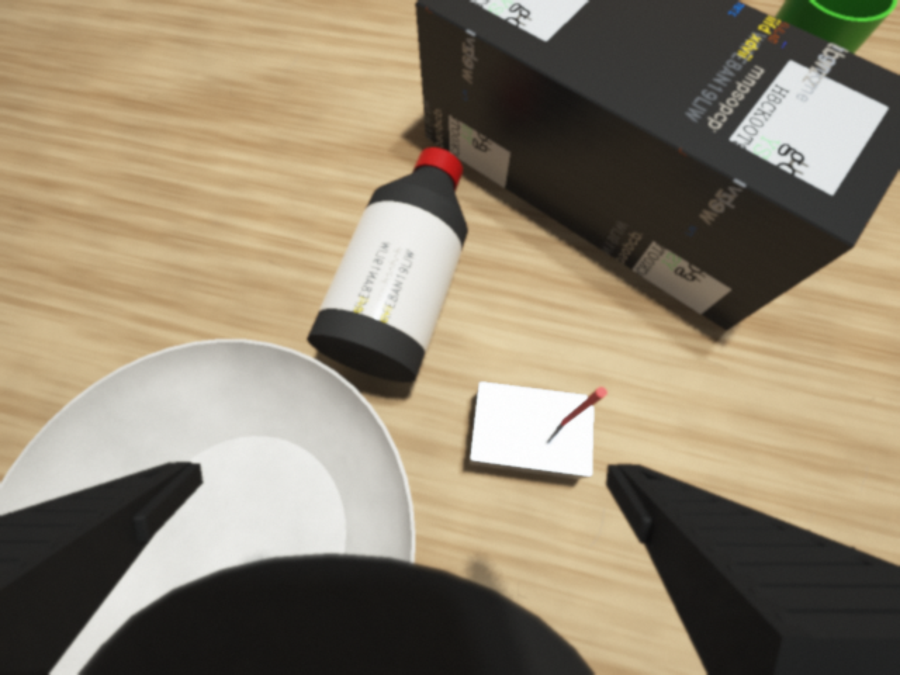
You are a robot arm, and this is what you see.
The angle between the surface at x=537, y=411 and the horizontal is 0 degrees.
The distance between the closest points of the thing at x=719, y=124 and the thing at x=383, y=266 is 2.8 centimetres.
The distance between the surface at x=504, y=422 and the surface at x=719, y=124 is 17.9 centimetres.
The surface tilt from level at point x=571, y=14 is 0 degrees.
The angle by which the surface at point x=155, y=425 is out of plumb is 42 degrees.
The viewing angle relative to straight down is 20 degrees.
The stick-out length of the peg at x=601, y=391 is 6.7 centimetres.
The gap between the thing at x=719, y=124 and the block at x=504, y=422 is 9.6 centimetres.
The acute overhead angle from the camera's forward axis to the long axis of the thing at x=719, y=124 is 49 degrees.
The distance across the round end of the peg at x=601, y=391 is 0.4 centimetres.
